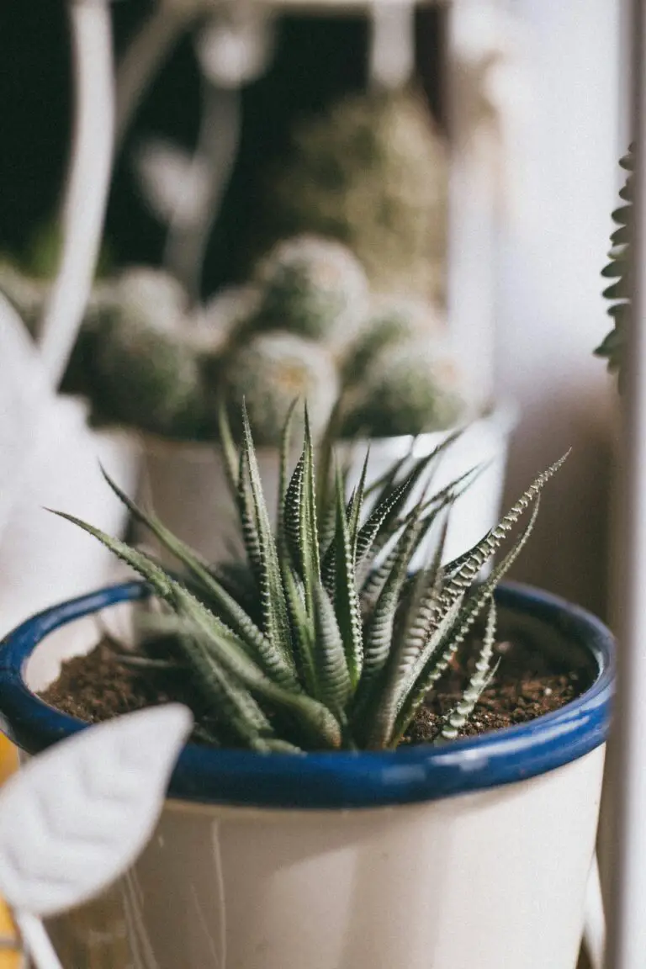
From the camera's viewpoint, the closer of the round green cactus near <371, 189> and the haworthia leaf near <267, 556> is the haworthia leaf.
To fit around the round green cactus near <371, 189>, the fingers should spread 77 millimetres.
From one end to the other, the white ceramic pot near <212, 508> is roughly 110 millimetres.
